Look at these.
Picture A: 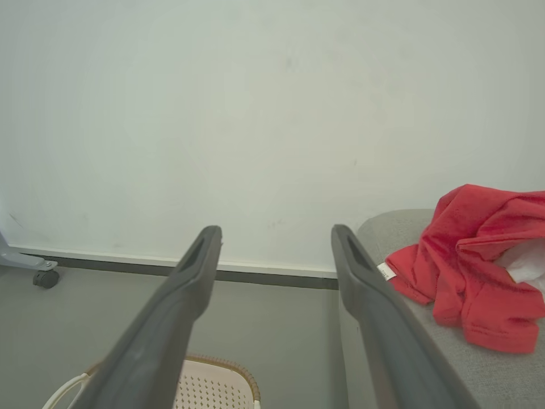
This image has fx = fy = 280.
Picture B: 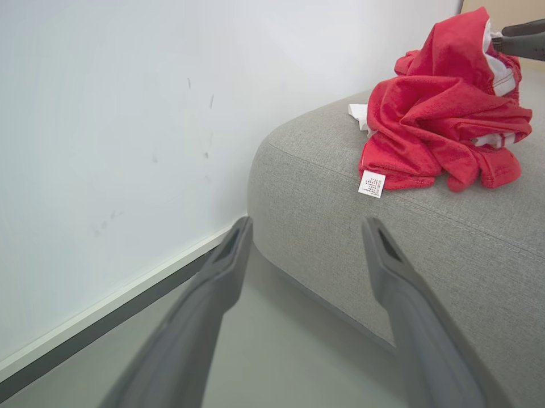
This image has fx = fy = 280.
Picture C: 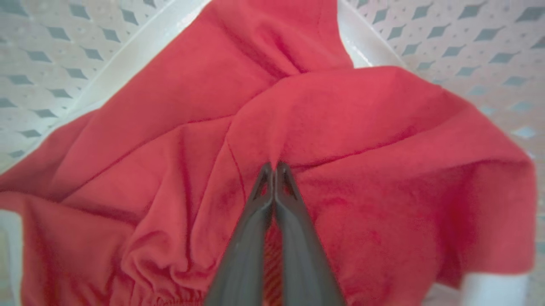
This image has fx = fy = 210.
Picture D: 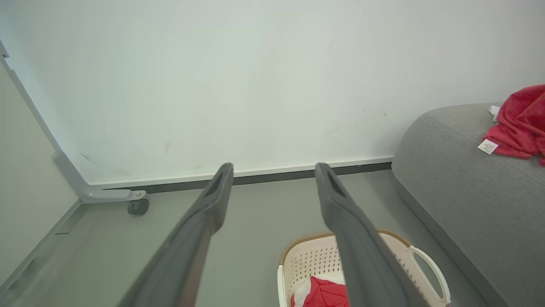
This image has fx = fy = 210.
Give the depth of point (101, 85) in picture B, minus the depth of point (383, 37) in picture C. 26.4 centimetres
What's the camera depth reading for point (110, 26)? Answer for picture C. ~10.8 centimetres
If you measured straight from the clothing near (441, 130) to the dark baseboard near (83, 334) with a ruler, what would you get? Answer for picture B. ~62.7 centimetres
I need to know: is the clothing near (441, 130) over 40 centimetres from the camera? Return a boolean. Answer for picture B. false
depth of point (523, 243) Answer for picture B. ~24.0 centimetres
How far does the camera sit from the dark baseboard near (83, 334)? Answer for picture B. ~48.7 centimetres
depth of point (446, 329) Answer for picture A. ~26.6 centimetres
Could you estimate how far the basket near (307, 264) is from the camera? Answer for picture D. ~50.3 centimetres
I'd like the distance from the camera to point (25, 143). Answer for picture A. ~77.1 centimetres
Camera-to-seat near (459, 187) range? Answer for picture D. ~46.7 centimetres
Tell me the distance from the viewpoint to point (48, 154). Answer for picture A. ~77.1 centimetres
